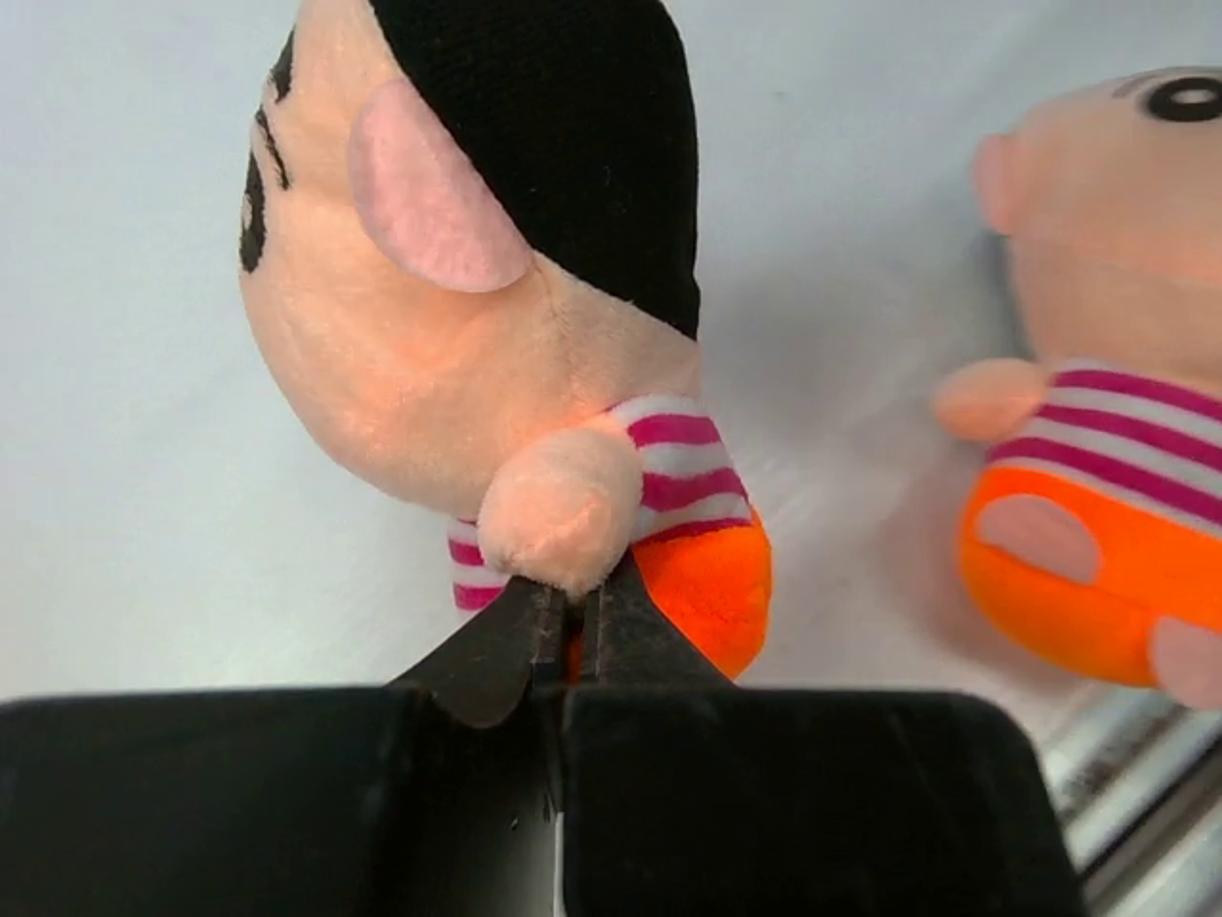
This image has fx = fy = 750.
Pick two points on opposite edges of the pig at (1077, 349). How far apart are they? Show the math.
True size ≈ 16.6 cm
Endpoints: (1077, 90), (1077, 673)
Apparent size = 673 - 90 = 583 px
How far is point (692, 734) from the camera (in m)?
0.033
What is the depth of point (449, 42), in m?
0.108
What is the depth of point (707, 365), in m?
0.286
